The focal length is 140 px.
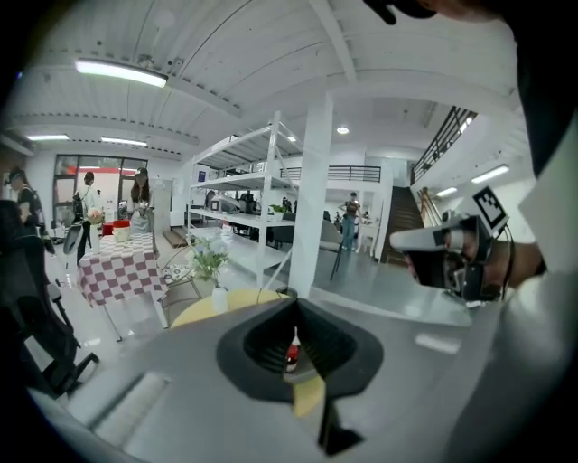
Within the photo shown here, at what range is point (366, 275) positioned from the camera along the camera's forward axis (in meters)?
2.043

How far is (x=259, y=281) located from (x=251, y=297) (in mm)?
586

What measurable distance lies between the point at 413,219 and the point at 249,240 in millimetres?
4869

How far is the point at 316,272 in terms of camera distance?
2.022 metres

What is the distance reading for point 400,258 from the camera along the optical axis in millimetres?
2697

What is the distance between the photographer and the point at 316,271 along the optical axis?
2041 millimetres

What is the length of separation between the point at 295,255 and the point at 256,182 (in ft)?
3.030

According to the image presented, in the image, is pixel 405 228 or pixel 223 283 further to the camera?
pixel 405 228

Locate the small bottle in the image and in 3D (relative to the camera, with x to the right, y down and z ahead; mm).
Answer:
(293, 355), at (0, 323, 279)

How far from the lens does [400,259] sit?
2.679 metres

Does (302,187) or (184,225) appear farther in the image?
(184,225)

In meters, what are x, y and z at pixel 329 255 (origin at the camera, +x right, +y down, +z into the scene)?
(0.782, 0.539, 2.939)

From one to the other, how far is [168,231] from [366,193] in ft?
28.609

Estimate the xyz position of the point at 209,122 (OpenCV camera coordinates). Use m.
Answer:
(-1.834, -2.377, 2.220)

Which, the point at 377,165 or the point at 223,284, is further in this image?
the point at 377,165

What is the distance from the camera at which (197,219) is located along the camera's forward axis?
4966 mm

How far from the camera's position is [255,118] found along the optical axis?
1841 mm

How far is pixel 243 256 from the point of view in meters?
1.486
